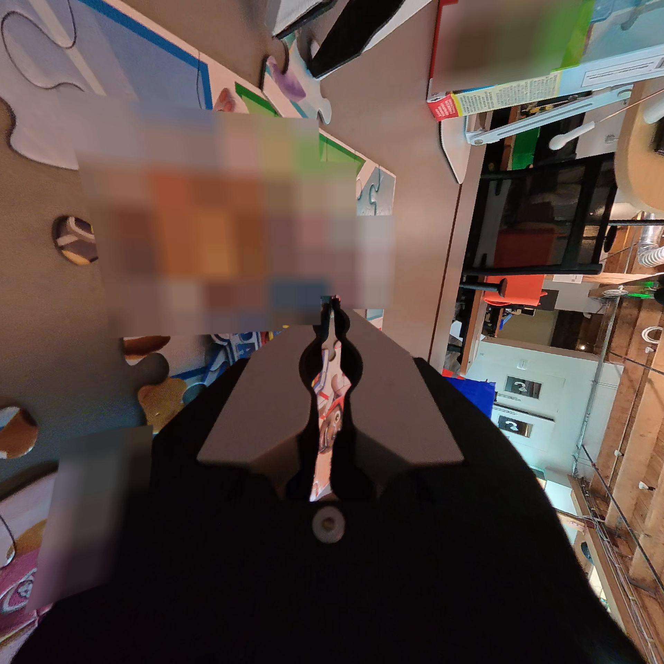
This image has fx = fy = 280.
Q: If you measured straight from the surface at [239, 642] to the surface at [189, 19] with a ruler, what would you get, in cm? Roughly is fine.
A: 14
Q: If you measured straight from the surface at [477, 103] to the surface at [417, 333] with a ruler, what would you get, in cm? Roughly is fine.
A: 24
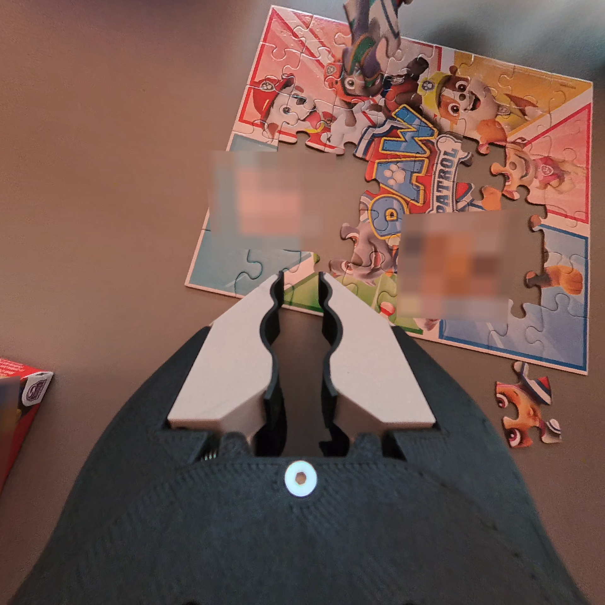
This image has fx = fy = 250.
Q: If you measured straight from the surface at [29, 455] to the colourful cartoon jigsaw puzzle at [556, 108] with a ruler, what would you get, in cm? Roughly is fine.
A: 42
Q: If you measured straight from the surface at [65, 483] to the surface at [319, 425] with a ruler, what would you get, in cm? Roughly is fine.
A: 14
